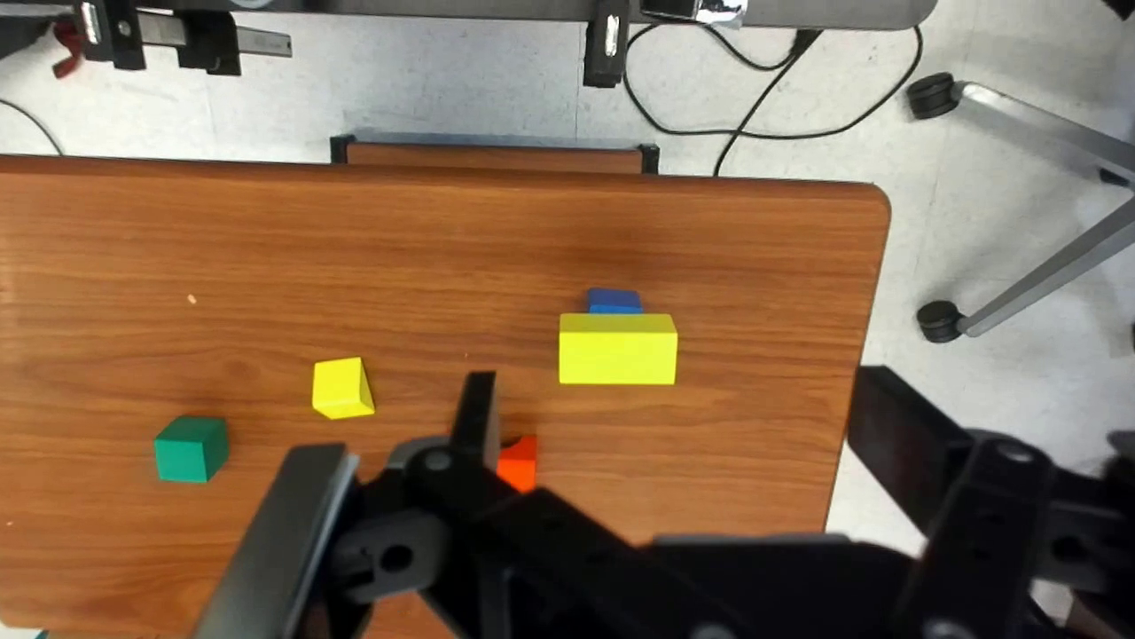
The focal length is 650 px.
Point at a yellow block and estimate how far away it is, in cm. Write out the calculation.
Pixel: (616, 347)
Edges: (559, 349), (677, 349)
Apparent span = 677 - 559 = 118 px
True span ≈ 5.9 cm
Depth = focal length · true span / apparent span = 650 · 5.9 / 118 = 32.5 cm
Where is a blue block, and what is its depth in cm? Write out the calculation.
Pixel: (608, 300)
Edges: (588, 300), (640, 303)
Apparent span = √((640 - 588)² + (303 - 300)²) = 52 px
True span ≈ 3.0 cm
Depth = focal length · true span / apparent span = 650 · 3.0 / 52 = 37.5 cm
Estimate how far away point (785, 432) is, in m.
0.418
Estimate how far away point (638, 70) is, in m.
1.028
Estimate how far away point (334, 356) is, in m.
0.407
